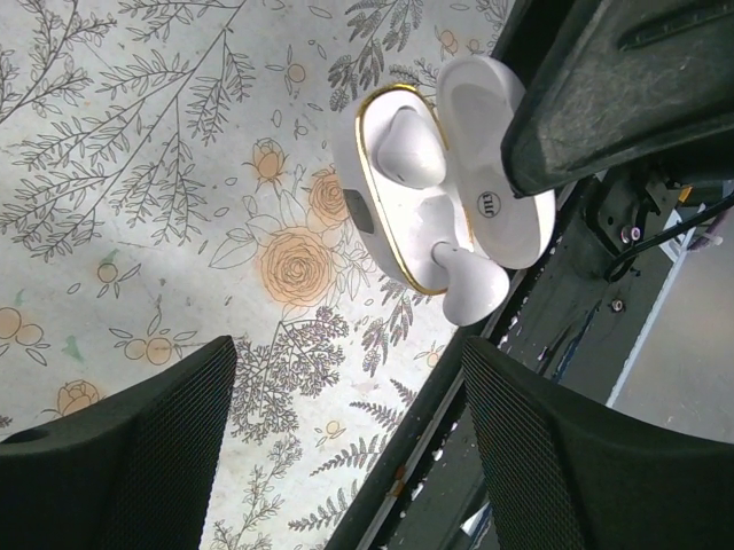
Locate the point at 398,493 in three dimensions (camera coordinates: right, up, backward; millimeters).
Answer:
(19, -133, -298)

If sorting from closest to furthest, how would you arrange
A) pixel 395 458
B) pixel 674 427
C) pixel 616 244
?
pixel 395 458 → pixel 616 244 → pixel 674 427

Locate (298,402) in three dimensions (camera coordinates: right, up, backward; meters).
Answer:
(-0.036, -0.068, -0.260)

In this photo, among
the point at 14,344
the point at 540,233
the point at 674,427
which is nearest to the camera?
the point at 540,233

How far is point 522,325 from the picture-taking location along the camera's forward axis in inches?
13.08

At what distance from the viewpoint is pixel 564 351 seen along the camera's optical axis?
1.161 ft

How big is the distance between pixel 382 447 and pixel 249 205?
0.518ft

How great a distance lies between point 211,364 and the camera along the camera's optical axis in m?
0.12

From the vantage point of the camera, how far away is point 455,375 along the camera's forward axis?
0.31 metres

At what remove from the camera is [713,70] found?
107 mm

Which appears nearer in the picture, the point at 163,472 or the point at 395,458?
the point at 163,472

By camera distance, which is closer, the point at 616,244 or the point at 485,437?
the point at 485,437

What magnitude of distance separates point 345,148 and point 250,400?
6.63 inches

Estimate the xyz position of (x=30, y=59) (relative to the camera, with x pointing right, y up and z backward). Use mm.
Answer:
(-136, 87, -195)

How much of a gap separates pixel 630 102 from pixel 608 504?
0.08 m

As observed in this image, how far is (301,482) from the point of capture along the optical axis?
264mm

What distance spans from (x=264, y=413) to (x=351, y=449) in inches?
2.29

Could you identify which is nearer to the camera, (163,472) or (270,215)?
(163,472)

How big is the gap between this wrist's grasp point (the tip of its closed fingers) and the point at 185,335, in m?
0.12

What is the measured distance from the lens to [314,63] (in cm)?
25.2

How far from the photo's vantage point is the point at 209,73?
22.8 cm

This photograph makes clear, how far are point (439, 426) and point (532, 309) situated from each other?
0.333 feet

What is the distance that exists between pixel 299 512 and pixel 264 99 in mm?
218

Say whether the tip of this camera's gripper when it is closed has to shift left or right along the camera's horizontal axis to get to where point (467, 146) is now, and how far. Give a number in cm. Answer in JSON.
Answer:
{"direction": "right", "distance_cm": 2.8}

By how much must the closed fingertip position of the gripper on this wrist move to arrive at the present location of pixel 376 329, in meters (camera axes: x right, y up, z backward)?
(0.010, -0.011, -0.132)

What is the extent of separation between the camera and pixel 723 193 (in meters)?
0.41

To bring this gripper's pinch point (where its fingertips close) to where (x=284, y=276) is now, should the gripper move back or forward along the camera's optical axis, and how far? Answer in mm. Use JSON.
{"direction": "forward", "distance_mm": 104}
